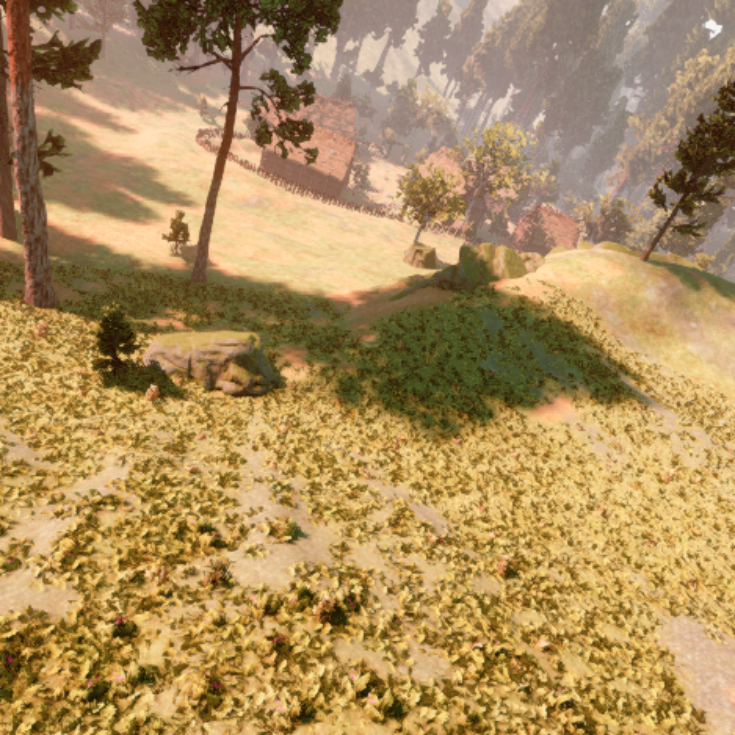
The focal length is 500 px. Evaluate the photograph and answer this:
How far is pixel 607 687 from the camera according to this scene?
38.4 ft

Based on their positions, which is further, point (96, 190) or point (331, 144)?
point (331, 144)

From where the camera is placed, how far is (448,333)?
31183 millimetres

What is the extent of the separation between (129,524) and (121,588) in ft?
7.77

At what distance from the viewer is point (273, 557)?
12.5 m

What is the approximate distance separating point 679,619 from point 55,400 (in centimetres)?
2336

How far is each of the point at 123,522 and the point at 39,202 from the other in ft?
67.0

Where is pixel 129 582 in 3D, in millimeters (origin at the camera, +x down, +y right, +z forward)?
(4836, -5334, 10883)

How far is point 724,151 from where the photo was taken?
35.8 m

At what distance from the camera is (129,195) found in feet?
168

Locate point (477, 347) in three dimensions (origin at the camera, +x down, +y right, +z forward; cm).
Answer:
(-111, 660, 3026)

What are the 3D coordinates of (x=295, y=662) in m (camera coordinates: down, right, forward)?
(5.70, -1.39, 9.22)

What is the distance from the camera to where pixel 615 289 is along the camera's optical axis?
38284 mm

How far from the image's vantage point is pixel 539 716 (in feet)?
32.3

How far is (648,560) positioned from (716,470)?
757 centimetres

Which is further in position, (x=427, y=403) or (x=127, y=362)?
(x=427, y=403)

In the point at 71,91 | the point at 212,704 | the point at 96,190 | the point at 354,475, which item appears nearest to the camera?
the point at 212,704

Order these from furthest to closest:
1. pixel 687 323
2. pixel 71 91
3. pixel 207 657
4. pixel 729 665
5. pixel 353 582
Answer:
pixel 71 91 → pixel 687 323 → pixel 729 665 → pixel 353 582 → pixel 207 657

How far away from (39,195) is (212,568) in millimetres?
22762

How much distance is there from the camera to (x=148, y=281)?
3517 centimetres

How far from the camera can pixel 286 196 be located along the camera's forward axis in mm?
66237

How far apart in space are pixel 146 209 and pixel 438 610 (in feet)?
161

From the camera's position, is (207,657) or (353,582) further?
(353,582)
